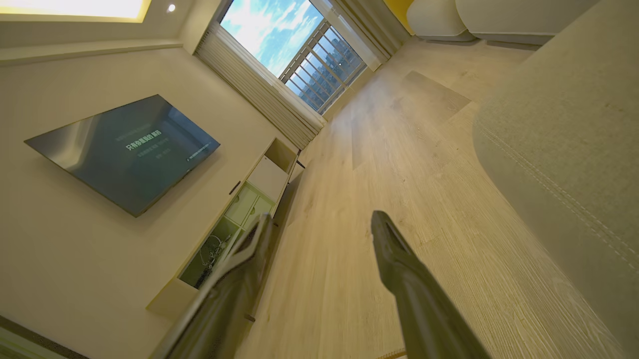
[request] The wall TV at pixel <124, 149> from the low cabinet at pixel <239, 209>, distance?
[reply] 0.95 meters.
[request] The spot at <235, 169> from the seat at pixel <574, 130>, distance?
[reply] 2.65 meters.
[request] The spot at <561, 322> from the spot at <586, 141>, distance?
[reply] 0.39 meters.
[request] The spot at <375, 19> from the spot at <80, 146>, distance?
[reply] 3.42 meters.
[request] The spot at <309, 163> from the spot at <60, 170>, distance?
[reply] 2.12 meters.
[request] depth of the low cabinet at pixel <239, 209>
[reply] 1.81 meters.
[request] I need to know if the wall TV at pixel <124, 149> is closer than 0.89 meters to the camera. Answer yes or no.
[reply] No.
[request] how far behind the seat at pixel <574, 130>, depth-wise, is the spot at <375, 19>?
[reply] 3.02 meters.
